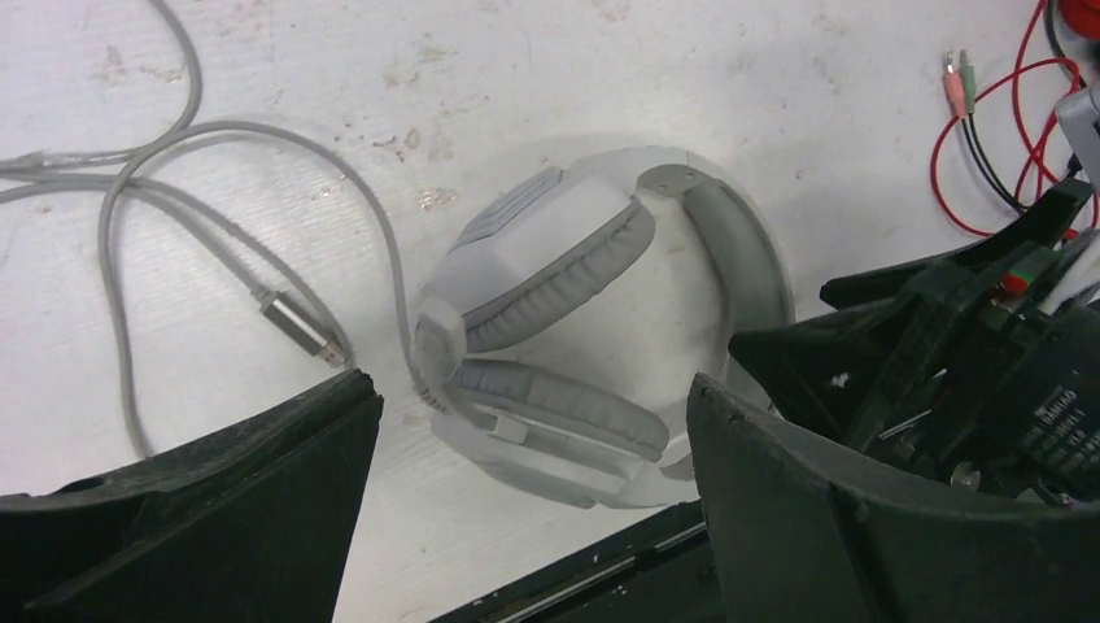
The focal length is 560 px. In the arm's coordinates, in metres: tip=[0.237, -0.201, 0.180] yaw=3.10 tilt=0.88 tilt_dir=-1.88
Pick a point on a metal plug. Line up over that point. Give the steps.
Metal plug: at (301, 326)
Where the gripper would land: (475, 351)
Error right in the picture ≈ -0.074 m
Error up in the picture ≈ 0.006 m
Picture right, in the arm's axes = (cos(yaw), sin(yaw)) = (cos(3.10), sin(3.10)) = (-0.999, 0.042)
Picture up, in the arm's axes = (-sin(yaw), cos(yaw)) = (-0.042, -0.999)
Move = error right × picture right + error up × picture up = -0.074 × (-0.999, 0.042) + 0.006 × (-0.042, -0.999) = (0.074, -0.009) m
New position = tip + move = (0.237, -0.201) + (0.074, -0.009) = (0.311, -0.210) m
Distance to move = √(0.074² + (-0.009)²) = 0.075 m
Lined up already (within 0.02 m)? 0.075 ≥ 0.02, so no
